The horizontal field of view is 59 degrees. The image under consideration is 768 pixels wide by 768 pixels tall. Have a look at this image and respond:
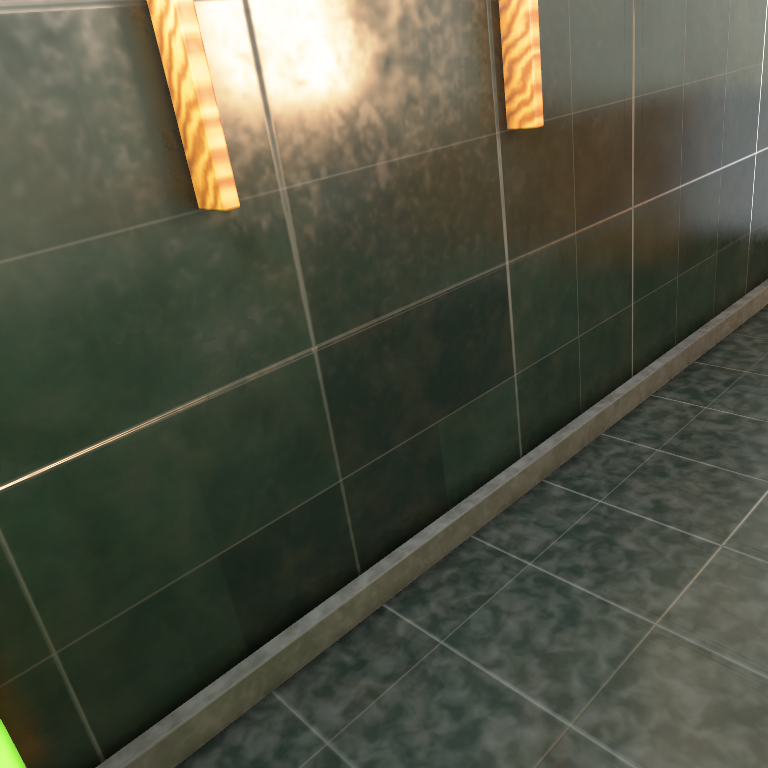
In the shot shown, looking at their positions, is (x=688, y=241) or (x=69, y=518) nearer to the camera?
(x=69, y=518)

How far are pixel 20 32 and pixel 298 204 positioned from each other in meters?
0.482

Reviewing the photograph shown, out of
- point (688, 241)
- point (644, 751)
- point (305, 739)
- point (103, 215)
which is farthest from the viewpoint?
point (688, 241)

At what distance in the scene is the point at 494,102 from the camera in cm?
151.1

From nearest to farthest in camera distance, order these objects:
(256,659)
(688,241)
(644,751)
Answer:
(644,751) → (256,659) → (688,241)

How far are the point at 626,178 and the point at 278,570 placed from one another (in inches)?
56.81

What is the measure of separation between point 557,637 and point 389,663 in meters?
0.337

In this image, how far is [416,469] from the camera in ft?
5.223

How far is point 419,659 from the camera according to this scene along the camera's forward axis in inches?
53.25

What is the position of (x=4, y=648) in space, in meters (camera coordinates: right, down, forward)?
(-0.571, 0.398, 1.028)

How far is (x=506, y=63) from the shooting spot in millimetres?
1496

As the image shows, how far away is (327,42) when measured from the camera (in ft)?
3.902

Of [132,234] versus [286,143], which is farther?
[286,143]

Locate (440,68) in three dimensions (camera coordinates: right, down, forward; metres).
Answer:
(0.114, -0.637, 1.381)

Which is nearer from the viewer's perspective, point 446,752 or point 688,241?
point 446,752

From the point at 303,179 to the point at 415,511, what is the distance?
810mm

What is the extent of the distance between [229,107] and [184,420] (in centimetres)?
51.5

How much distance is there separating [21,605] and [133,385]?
36.8 centimetres

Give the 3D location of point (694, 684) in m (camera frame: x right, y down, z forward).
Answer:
(0.550, 0.532, 1.211)

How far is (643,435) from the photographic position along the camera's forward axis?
199.0 centimetres

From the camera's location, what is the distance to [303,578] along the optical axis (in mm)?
1419

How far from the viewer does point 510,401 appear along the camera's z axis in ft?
5.883

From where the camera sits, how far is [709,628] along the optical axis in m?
1.319
